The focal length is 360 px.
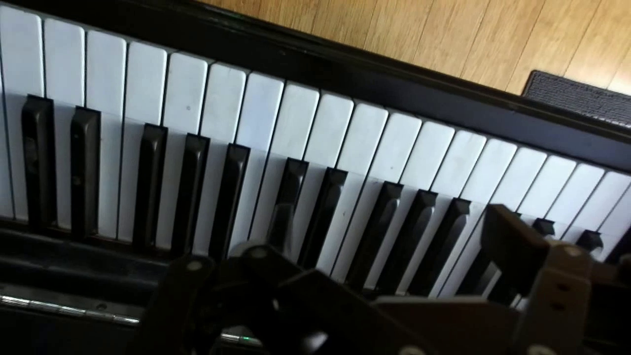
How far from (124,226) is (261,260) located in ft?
0.64

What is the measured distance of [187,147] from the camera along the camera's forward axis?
9.16 inches

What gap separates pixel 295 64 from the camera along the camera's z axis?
0.768 ft

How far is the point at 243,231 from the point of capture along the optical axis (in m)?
0.27

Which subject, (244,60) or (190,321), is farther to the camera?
(244,60)

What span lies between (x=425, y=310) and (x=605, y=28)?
3.618 feet

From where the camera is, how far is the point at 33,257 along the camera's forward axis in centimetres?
24.0

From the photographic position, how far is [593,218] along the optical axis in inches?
10.58

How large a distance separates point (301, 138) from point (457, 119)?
0.11 metres

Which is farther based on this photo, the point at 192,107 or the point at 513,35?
the point at 513,35

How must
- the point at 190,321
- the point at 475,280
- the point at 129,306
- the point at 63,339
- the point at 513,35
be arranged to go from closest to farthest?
the point at 190,321
the point at 63,339
the point at 129,306
the point at 475,280
the point at 513,35

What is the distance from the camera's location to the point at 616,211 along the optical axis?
267 millimetres

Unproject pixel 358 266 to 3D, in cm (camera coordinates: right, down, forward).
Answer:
(3.1, 6.6, 27.0)

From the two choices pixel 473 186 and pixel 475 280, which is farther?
pixel 475 280

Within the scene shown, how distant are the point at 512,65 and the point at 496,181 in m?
0.79

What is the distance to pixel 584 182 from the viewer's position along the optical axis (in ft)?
0.84

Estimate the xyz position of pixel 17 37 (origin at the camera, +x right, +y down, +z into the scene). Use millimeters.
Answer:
(-175, -83, 213)

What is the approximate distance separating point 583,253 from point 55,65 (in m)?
0.28

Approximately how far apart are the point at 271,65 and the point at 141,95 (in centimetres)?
8.3

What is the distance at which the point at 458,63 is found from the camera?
0.89 metres

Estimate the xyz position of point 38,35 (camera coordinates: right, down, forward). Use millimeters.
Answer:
(-163, -84, 212)

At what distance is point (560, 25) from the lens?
2.848 feet

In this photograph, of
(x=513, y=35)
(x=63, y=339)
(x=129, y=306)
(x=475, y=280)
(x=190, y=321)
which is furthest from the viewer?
(x=513, y=35)
